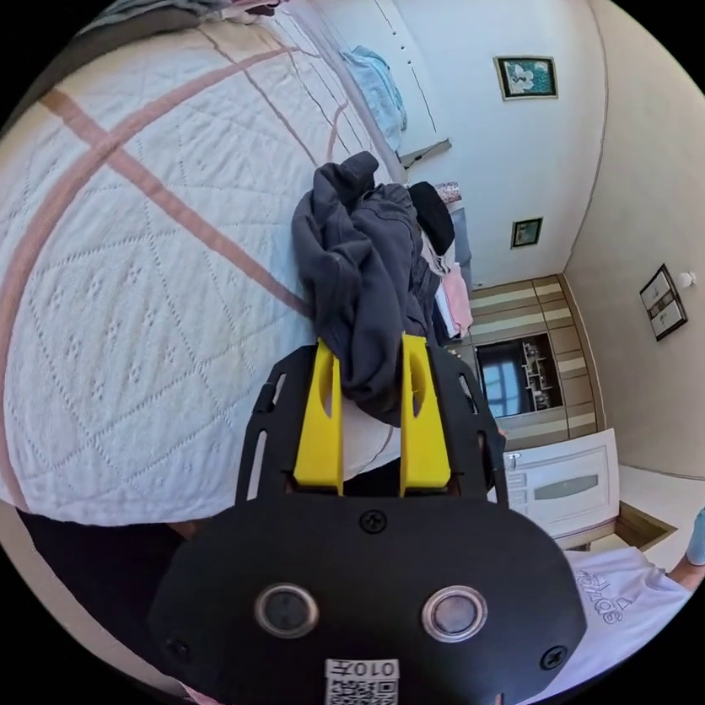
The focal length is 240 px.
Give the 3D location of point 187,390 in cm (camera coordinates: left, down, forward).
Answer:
(7.9, 1.9, 9.7)

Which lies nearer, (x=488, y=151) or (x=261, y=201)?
(x=261, y=201)

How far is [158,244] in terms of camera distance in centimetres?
8.2

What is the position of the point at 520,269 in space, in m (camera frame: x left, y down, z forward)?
(-2.946, -1.429, 3.347)

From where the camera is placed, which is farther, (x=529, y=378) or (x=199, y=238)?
(x=529, y=378)

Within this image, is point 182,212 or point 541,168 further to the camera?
point 541,168

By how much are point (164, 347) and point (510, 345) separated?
4676mm

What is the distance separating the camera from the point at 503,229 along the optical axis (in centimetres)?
259.3

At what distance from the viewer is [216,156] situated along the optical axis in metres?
0.106

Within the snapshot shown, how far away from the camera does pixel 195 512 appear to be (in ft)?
0.324

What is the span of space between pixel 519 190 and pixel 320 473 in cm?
334.6

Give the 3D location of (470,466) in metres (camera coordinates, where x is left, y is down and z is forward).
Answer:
(-0.036, 0.036, 0.063)

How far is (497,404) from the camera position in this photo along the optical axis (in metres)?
3.608

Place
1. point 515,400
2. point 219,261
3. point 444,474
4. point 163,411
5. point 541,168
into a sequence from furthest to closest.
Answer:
point 515,400 → point 541,168 → point 219,261 → point 163,411 → point 444,474

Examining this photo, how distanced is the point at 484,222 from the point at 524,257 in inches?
48.38

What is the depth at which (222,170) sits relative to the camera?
0.112m

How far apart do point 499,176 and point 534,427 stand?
371.1 cm

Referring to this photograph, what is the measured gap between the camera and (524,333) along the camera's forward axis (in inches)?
138.70

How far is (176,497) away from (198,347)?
0.257 ft

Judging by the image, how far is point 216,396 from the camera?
0.367 feet

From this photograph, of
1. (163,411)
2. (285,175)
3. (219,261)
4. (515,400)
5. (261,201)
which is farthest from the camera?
(515,400)

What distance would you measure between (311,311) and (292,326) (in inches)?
1.15

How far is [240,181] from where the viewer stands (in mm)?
128
